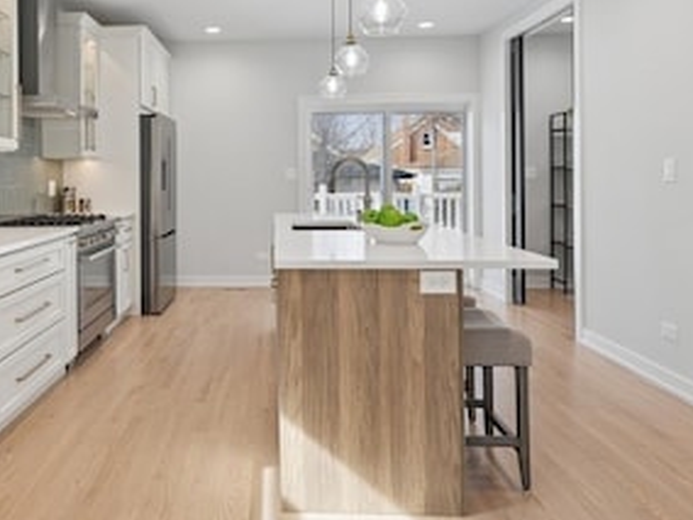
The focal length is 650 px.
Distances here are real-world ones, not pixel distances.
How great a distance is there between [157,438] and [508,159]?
172 inches

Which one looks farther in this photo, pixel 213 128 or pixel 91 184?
pixel 213 128

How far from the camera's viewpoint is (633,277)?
4.19 m

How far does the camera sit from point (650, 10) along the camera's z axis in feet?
12.7

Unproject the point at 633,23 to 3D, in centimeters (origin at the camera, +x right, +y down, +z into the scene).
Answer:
(161, -140, 402)

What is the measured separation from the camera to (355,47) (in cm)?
336

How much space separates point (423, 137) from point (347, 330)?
5.10 metres

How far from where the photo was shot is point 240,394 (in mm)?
3550

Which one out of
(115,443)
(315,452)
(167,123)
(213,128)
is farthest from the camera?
(213,128)

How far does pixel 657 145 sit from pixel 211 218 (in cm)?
411

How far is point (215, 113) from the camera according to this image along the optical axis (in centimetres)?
650

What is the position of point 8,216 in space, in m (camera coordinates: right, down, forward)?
(-2.28, -0.29, 4.07)

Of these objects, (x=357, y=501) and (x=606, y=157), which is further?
(x=606, y=157)

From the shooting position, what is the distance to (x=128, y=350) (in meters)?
4.27

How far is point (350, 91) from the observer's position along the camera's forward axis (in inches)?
262

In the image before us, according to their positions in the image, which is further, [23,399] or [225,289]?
[225,289]

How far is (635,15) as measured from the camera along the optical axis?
399cm

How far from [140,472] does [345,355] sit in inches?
37.8

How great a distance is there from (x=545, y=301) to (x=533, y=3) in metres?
2.69

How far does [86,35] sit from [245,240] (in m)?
2.74

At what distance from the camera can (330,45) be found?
258 inches

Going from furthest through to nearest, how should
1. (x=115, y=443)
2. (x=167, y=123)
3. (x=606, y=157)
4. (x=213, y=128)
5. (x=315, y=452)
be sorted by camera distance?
1. (x=213, y=128)
2. (x=167, y=123)
3. (x=606, y=157)
4. (x=115, y=443)
5. (x=315, y=452)

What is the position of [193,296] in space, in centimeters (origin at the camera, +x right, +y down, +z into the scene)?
(-149, 33, 616)
